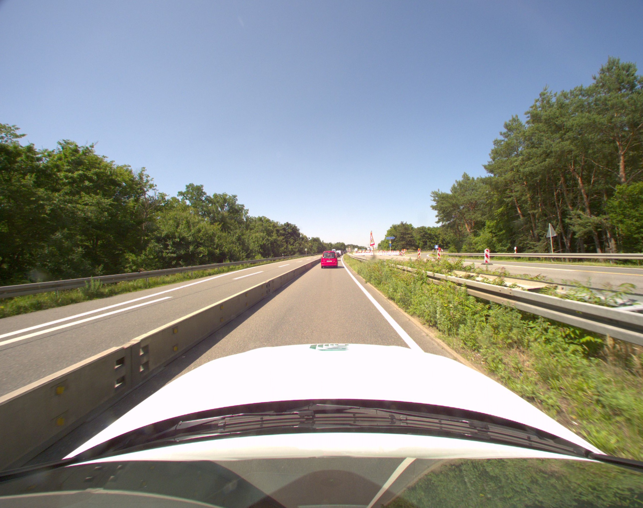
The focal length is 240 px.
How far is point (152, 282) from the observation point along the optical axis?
12.1 m

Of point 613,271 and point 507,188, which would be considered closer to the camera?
point 613,271

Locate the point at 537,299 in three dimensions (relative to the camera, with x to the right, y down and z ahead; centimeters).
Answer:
(279, 61, 317)

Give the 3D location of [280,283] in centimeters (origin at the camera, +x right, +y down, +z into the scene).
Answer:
(-203, 137, 1071)

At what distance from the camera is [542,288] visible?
3620 millimetres

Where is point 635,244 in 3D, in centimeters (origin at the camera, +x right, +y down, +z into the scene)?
(2178, -54, 1694)

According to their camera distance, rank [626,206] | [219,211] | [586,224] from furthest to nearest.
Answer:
[219,211]
[586,224]
[626,206]

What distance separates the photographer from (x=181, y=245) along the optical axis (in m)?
21.7

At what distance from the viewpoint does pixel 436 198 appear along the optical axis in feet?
151

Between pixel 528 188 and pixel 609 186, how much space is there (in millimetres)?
6212

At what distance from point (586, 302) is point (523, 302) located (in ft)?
2.04

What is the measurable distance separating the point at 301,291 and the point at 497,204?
3404 cm

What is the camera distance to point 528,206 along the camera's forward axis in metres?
25.1

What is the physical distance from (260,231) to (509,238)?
45991 mm

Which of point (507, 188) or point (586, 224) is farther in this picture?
point (507, 188)

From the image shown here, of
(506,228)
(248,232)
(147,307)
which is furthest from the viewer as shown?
(248,232)

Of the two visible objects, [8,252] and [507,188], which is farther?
[507,188]

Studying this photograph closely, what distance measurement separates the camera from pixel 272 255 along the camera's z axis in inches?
1907

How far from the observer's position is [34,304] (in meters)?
7.09

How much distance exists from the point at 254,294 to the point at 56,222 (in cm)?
1748

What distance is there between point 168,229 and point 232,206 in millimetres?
40460

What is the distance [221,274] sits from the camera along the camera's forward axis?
17.8 meters

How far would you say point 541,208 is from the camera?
24.3 m
